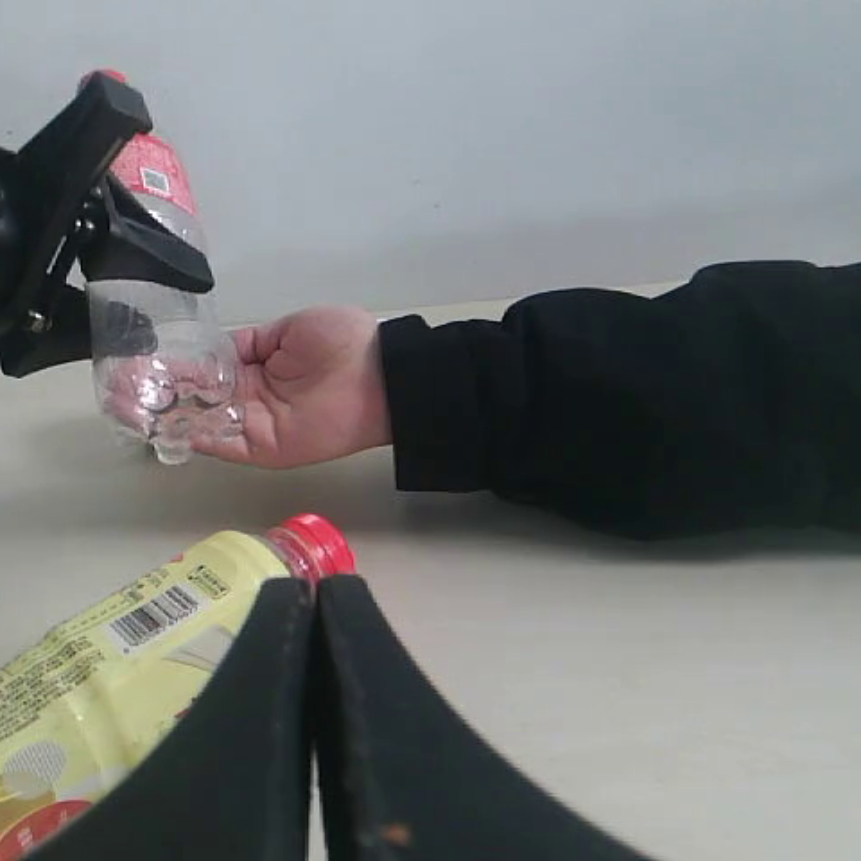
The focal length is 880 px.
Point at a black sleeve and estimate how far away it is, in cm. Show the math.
Location: (713, 404)
Edge pixels: (629, 294), (635, 534)
Size in pixels = sqrt((635 - 629)**2 + (534 - 294)**2) = 240 px
True size ~ 10.7 cm
Depth = focal length * true size / size in pixels = 880 * 10.7 / 240 = 39.2 cm
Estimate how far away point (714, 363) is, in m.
0.362
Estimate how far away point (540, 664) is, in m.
0.369
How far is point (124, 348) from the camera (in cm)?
33.5
